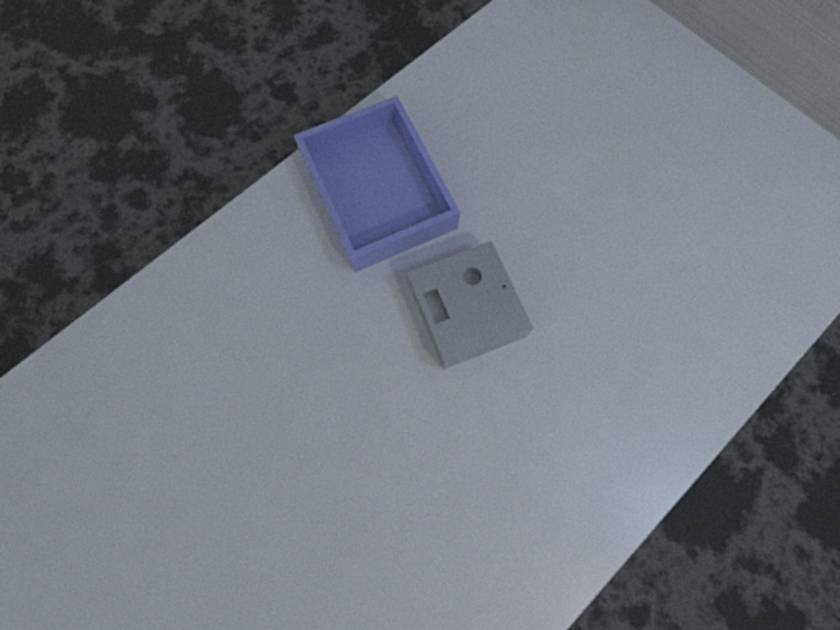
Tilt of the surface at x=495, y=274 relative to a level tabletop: 0 degrees
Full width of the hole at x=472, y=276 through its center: 21 millimeters
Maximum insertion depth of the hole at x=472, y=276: 17 millimeters
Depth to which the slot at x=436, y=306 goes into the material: 17 millimeters
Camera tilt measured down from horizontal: 74 degrees
